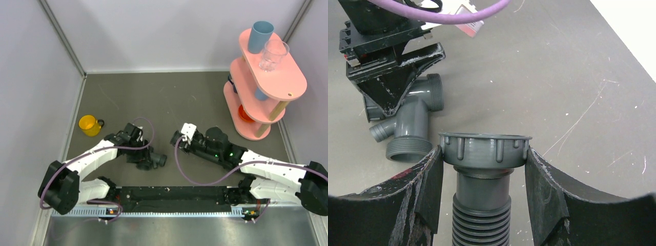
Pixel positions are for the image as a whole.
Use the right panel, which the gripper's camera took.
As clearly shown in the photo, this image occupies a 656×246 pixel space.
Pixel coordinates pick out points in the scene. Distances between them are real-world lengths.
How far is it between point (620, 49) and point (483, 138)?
0.571 meters

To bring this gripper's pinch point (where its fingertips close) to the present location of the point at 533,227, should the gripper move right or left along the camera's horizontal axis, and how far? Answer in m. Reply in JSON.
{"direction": "right", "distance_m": 0.027}

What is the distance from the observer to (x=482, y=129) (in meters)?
0.338

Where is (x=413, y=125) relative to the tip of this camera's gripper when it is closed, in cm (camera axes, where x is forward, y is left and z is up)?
(11.6, 10.0, 1.9)

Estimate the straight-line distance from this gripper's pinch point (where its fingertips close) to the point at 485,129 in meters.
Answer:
0.190

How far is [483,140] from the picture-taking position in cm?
12.5

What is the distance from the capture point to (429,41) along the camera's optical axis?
1.266 ft

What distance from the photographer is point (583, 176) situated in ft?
1.136

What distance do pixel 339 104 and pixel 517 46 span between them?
348 millimetres

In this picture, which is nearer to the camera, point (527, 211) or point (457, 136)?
point (457, 136)

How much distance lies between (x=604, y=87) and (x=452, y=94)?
13.34 inches

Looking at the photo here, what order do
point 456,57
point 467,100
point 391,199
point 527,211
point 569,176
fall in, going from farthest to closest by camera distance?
point 456,57 > point 467,100 > point 527,211 > point 569,176 > point 391,199

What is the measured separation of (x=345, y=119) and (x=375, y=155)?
0.073 metres

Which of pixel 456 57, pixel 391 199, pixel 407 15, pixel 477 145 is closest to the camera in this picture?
pixel 391 199

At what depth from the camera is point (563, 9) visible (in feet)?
1.757

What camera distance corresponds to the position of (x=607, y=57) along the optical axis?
498 mm

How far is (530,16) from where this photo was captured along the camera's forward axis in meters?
0.490

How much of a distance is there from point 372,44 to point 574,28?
488mm

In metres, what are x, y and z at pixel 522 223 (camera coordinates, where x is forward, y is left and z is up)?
(0.291, -0.044, -0.144)

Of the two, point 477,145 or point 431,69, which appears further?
point 431,69

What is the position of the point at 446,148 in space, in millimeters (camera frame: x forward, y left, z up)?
(133, 30, -16)

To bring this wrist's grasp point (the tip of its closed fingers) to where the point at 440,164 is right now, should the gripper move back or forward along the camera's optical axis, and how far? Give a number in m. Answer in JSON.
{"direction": "back", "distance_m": 0.032}

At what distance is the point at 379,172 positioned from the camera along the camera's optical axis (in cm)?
27.5

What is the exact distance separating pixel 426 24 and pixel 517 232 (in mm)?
290

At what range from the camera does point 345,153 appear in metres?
0.274

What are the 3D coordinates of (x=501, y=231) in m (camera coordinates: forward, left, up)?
(0.137, -0.007, -0.073)

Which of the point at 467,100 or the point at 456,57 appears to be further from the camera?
the point at 456,57
